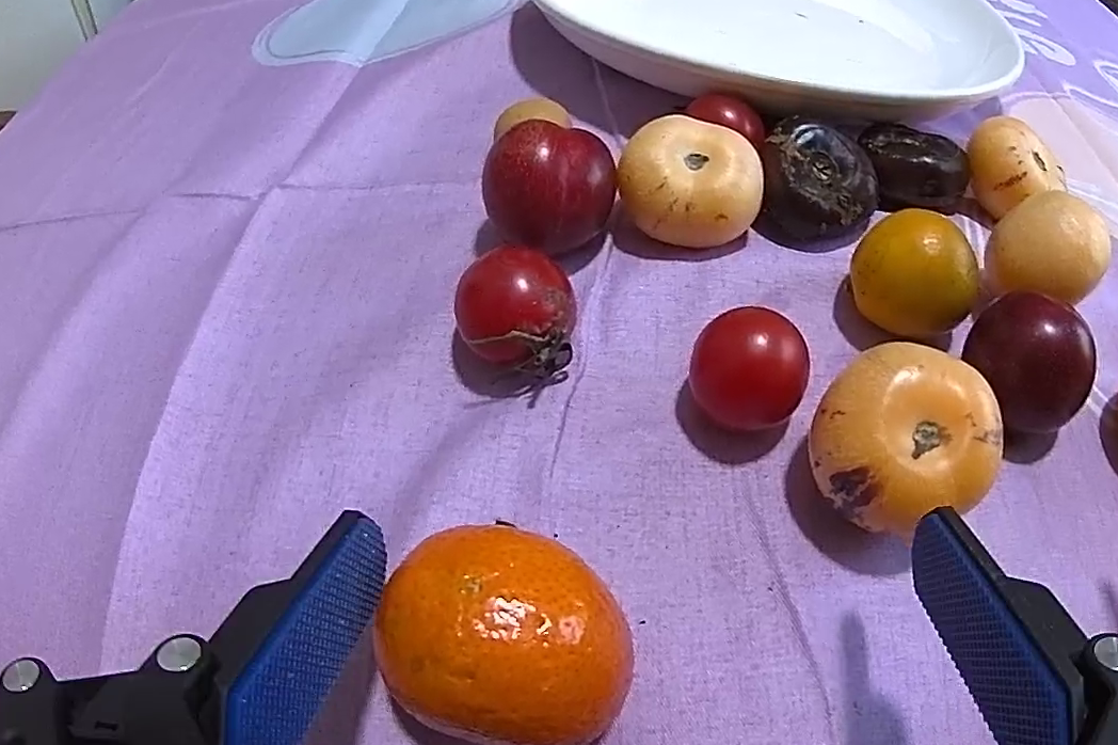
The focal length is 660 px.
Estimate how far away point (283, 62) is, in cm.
29.8
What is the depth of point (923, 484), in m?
0.128
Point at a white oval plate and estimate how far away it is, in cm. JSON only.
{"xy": [781, 13], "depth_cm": 33.0}
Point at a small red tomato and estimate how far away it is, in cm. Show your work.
Location: (751, 355)
Opposite edges: (748, 306), (748, 430)
Size in the image = 430 − 306 = 124 px
Real size ≈ 3.0 cm
Depth = focal length × real size ÷ size in the image = 660 × 3.0 ÷ 124 = 16.0 cm
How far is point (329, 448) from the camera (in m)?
0.156
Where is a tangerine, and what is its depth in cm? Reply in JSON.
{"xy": [501, 639], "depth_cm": 9.2}
